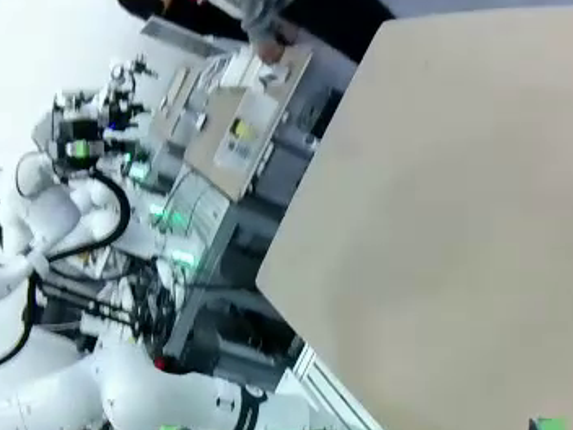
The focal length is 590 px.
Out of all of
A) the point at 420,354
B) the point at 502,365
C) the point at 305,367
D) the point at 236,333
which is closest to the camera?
the point at 502,365

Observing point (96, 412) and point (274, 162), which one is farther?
point (274, 162)

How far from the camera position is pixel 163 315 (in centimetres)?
221.5

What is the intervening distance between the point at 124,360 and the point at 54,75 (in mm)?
3302

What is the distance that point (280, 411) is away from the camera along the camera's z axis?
1.051 meters

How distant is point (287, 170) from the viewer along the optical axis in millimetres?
2287

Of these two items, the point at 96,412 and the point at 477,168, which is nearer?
the point at 477,168

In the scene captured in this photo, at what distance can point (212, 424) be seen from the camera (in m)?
0.975

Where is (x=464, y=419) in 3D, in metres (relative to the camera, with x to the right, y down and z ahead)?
(0.189, 0.216, 0.581)

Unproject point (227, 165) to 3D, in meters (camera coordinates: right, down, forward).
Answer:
(-0.221, -0.185, 2.173)

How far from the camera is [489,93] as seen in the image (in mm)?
772

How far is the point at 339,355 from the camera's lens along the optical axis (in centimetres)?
83.9

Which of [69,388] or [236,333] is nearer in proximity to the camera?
[69,388]

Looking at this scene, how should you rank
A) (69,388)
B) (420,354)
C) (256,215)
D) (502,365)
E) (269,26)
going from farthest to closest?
(256,215) > (269,26) > (69,388) > (420,354) > (502,365)

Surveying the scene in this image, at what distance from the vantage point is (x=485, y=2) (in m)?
2.501

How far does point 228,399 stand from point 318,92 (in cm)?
182.5

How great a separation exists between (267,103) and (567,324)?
1.616 metres

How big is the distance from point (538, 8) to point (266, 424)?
0.823 meters

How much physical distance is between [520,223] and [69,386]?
0.685 meters

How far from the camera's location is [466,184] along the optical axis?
0.739 metres

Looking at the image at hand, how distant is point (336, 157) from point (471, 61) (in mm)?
346

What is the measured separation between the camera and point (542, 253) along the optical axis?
0.579m

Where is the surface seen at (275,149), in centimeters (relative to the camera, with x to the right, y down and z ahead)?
(-4.0, -24.1, 214.2)
